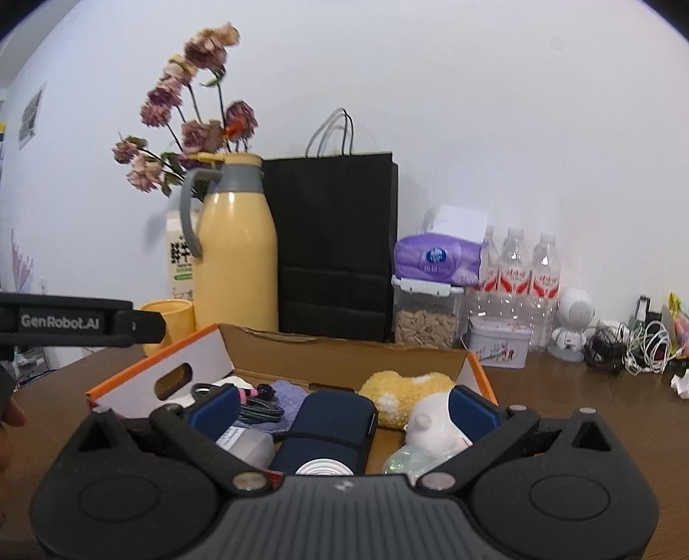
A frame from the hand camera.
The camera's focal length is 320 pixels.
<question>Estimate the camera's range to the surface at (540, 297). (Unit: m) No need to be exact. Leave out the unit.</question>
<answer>0.50</answer>
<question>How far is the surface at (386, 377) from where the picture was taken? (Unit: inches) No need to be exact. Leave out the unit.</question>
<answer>12</answer>
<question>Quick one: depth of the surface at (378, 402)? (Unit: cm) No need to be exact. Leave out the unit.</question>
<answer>29</answer>
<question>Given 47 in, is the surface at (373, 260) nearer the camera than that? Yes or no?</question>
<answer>yes</answer>
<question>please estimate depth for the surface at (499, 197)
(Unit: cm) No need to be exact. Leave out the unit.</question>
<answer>55</answer>
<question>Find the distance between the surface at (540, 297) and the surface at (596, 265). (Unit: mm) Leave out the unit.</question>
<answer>169</answer>
